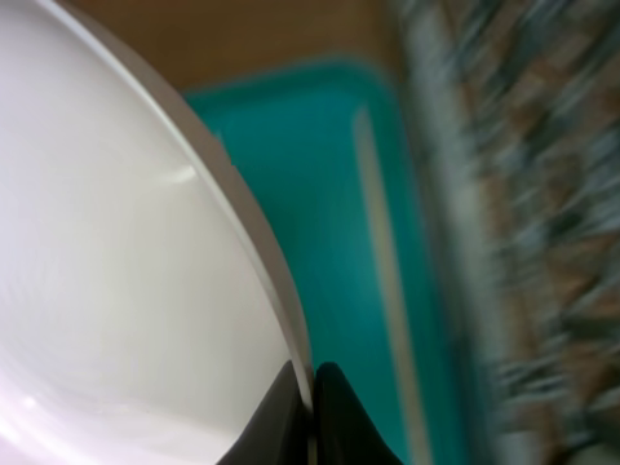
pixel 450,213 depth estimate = 9.9 in.
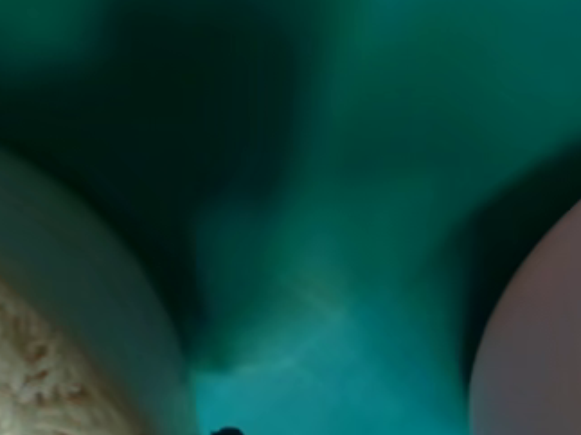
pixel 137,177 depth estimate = 3.5 in.
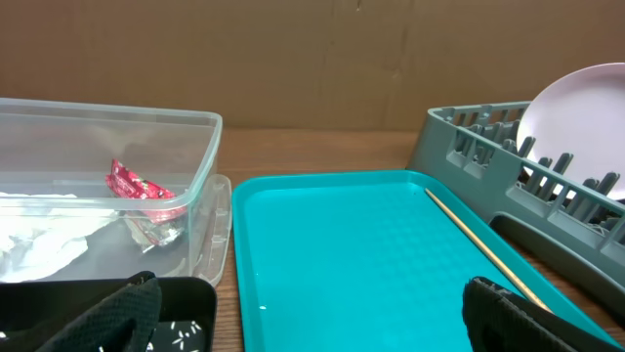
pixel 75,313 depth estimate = 2.6 in.
